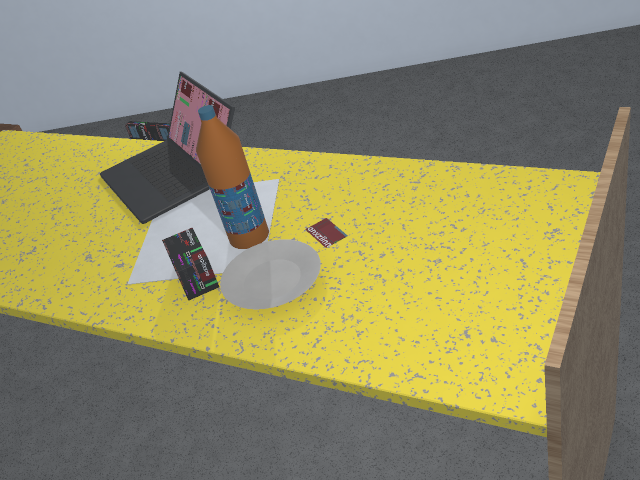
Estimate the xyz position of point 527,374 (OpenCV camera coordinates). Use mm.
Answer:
(324, 210, 1175)

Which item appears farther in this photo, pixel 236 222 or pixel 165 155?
pixel 165 155

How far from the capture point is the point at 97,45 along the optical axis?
3.816 metres

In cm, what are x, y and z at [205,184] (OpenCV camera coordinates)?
(-27.2, -13.2, 178.8)

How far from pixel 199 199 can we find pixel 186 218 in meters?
0.071

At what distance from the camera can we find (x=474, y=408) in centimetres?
114.7

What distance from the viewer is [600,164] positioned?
286.8 centimetres

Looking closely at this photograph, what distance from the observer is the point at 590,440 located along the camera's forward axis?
4.835 ft

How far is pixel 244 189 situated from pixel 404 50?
2503 millimetres

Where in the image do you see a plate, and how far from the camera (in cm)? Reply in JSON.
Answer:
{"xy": [270, 274], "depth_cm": 148.8}

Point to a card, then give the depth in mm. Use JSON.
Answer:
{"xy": [326, 232], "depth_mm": 1563}

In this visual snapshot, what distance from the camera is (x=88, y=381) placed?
253.8 centimetres

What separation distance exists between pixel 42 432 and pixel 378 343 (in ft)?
5.079

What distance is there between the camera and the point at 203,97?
1.834 meters

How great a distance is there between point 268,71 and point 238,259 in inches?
99.35

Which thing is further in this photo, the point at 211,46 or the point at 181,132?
the point at 211,46

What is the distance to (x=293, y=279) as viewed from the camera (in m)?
1.462

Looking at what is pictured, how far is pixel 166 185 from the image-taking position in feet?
5.971

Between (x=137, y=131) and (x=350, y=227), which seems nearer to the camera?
(x=350, y=227)
